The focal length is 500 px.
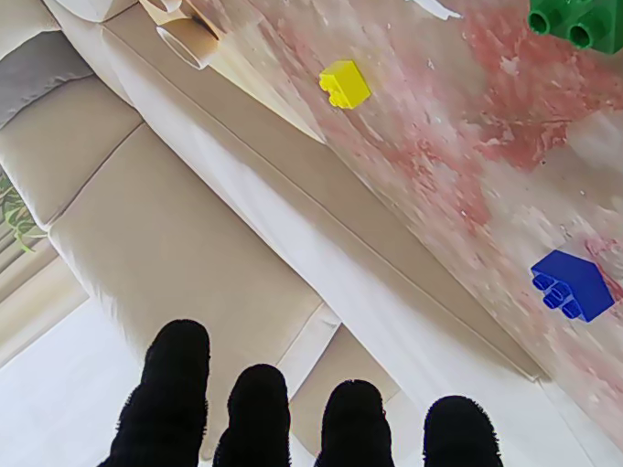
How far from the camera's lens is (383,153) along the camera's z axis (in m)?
0.473

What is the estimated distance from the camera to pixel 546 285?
324 millimetres

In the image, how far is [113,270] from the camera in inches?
23.69

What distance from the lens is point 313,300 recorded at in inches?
22.91

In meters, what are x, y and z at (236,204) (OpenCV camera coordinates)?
(-0.094, -0.036, 0.616)

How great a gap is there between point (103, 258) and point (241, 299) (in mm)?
194

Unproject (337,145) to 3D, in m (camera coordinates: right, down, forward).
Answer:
(0.024, -0.095, 0.575)

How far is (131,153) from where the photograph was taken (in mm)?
681

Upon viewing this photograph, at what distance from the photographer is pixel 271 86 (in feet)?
2.036

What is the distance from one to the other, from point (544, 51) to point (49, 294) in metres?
0.592

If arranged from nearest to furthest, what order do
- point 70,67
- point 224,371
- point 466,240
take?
point 466,240
point 224,371
point 70,67

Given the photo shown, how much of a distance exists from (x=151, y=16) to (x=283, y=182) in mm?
395

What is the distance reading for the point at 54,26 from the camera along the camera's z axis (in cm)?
76.7

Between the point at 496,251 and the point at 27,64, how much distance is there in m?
0.734

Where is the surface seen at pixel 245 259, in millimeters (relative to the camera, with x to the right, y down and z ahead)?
(-81, 31, 598)

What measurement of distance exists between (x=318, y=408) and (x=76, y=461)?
29.5 centimetres

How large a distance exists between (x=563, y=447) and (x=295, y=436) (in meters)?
0.248

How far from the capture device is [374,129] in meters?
0.450

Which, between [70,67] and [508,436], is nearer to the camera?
[508,436]

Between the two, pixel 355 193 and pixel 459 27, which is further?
pixel 355 193

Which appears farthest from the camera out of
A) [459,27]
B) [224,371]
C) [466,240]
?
[224,371]

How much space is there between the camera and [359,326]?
1.810 feet

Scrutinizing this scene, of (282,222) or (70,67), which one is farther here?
(70,67)
